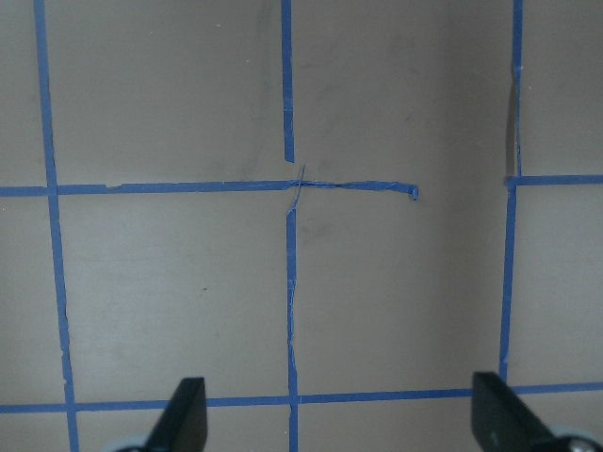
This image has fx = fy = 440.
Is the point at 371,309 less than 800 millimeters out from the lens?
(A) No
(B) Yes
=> B
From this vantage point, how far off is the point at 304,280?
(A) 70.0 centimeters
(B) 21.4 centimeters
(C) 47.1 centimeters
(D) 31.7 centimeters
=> C
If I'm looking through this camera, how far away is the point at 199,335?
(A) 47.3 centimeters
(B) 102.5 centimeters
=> A
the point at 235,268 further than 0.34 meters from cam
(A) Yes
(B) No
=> A
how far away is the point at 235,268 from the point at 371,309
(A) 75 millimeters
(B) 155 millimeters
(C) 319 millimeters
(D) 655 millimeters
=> B
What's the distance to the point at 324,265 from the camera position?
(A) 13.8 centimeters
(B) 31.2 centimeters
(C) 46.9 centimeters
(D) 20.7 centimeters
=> C
